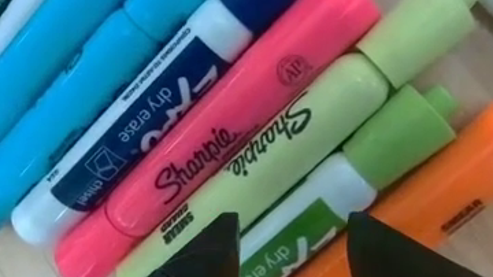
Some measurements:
Input: longest dimension the green cap near (x=406, y=133)
A rough figure will do.
Output: 30 millimetres
Input: Can you estimate how wide the green cap near (x=406, y=133) actually is? A rough figure will do.
Output: 16 millimetres
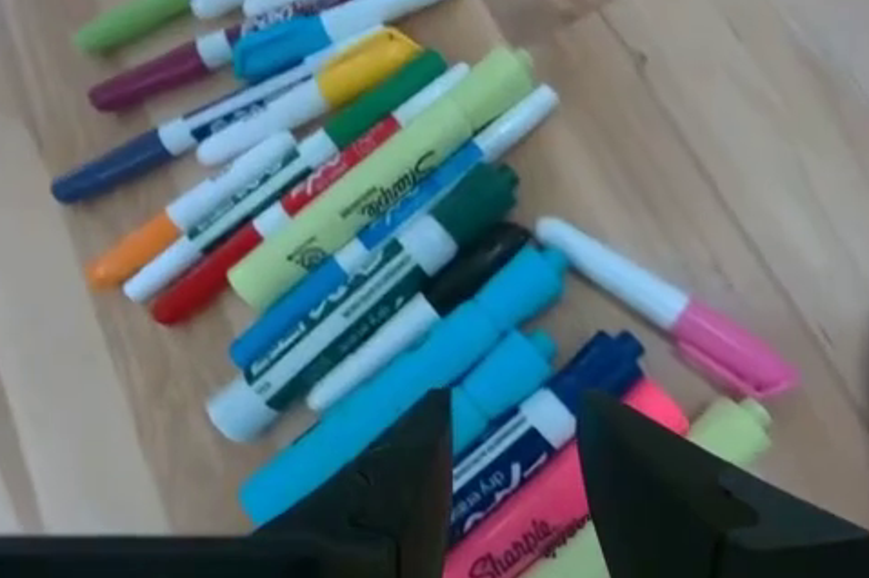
Input: longest dimension the green marker near (x=380, y=179)
A rough figure will do.
Output: 125 millimetres
Input: Can you estimate how wide the green marker near (x=380, y=179) actually is? A rough figure will do.
Output: 17 millimetres
